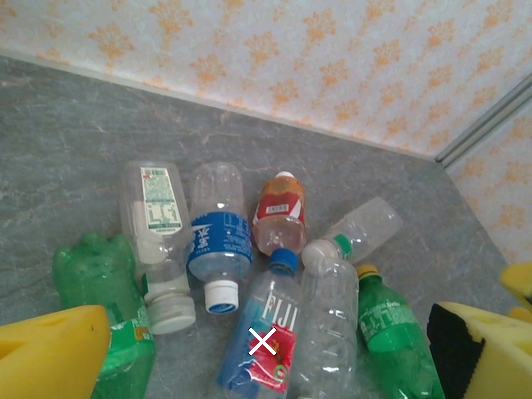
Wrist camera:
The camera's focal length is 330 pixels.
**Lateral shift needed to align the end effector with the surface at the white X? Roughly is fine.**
Left by 3 mm

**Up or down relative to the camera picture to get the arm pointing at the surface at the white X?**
Down

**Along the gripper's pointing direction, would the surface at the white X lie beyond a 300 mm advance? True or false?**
False

